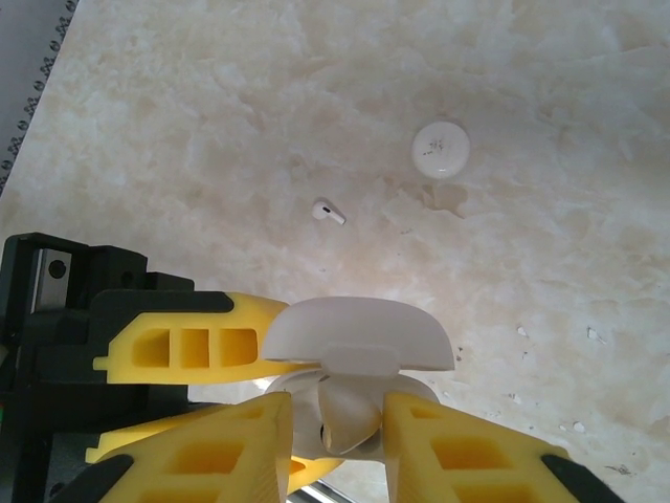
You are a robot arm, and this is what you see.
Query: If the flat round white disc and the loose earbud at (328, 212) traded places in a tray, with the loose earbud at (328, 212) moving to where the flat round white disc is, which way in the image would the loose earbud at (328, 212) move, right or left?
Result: right
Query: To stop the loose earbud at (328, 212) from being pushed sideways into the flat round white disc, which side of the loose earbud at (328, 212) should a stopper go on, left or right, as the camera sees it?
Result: right
